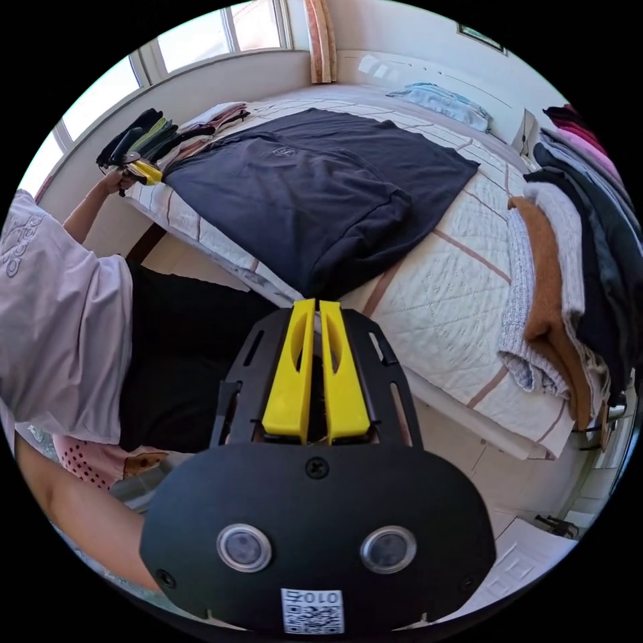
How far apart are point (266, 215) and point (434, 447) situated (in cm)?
93.3

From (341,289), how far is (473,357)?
168 mm

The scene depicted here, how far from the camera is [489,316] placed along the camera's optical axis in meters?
0.161

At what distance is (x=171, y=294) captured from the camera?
0.287 m

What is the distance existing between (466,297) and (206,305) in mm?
405

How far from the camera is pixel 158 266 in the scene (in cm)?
94.8

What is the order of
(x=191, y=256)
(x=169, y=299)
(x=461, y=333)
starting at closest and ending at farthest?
(x=461, y=333) → (x=169, y=299) → (x=191, y=256)

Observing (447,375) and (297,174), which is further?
(297,174)

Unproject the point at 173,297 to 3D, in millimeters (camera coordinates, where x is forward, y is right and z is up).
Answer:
(286, -282, 58)

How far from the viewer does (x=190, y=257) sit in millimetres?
929

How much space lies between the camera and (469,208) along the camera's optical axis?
21.6 centimetres

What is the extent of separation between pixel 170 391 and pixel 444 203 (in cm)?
50.5

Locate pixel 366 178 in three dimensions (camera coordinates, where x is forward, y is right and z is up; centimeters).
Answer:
(21.7, 6.5, 21.8)

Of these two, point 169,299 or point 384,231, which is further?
point 169,299

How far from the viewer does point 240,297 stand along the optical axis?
1.179 ft

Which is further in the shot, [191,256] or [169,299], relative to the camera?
[191,256]

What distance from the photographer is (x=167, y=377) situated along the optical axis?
231mm

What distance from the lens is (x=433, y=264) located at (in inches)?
7.29

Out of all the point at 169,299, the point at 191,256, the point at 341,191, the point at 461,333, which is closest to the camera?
the point at 461,333

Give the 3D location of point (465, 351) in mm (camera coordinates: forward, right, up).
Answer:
(168, 155, -25)

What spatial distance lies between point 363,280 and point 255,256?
142 millimetres

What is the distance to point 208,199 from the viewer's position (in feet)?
0.794

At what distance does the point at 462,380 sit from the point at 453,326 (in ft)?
0.218
